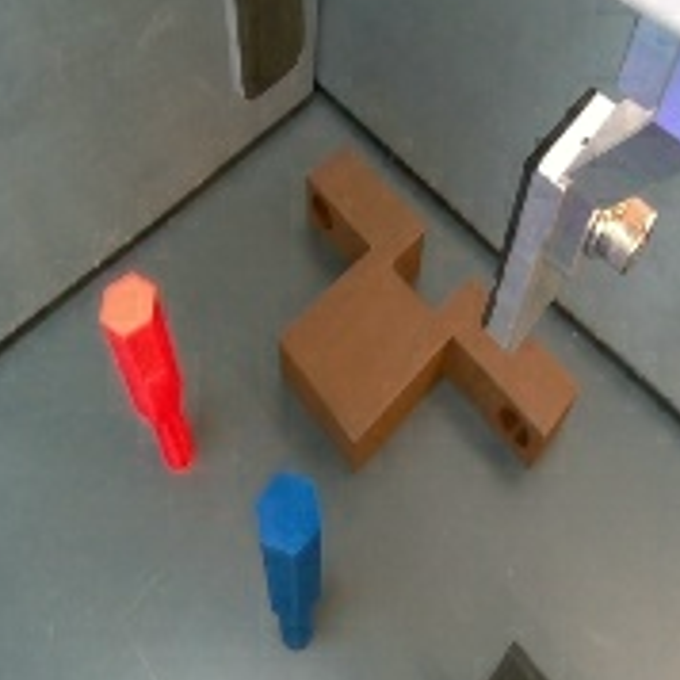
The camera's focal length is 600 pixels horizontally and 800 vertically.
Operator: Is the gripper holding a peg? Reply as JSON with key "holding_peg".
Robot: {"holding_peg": false}
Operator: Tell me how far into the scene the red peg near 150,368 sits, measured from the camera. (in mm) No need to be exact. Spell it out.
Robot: two hundred forty-seven millimetres
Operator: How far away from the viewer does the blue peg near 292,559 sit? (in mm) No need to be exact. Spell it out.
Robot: one hundred ninety-three millimetres
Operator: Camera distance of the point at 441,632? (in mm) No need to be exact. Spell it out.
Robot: two hundred eighty millimetres
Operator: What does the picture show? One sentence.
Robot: A brown angular block with holes, a red peg and a blue peg are on a grey surface, with metal gripper parts in view.
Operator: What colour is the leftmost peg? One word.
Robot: Red
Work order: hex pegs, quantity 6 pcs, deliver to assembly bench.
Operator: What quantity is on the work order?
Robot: 6 pcs
